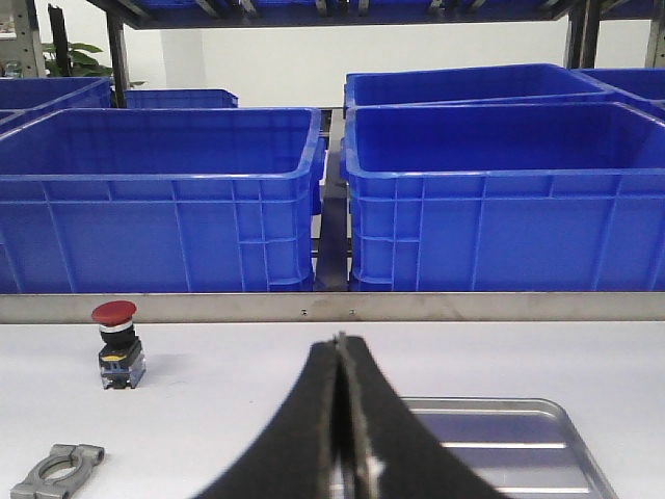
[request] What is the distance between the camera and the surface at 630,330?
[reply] ~0.56 m.
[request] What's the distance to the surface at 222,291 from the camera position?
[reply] ~0.60 m.
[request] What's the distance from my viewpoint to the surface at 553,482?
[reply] ~0.36 m.
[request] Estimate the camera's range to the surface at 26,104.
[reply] ~1.13 m.
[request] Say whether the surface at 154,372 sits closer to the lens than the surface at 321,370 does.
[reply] No.
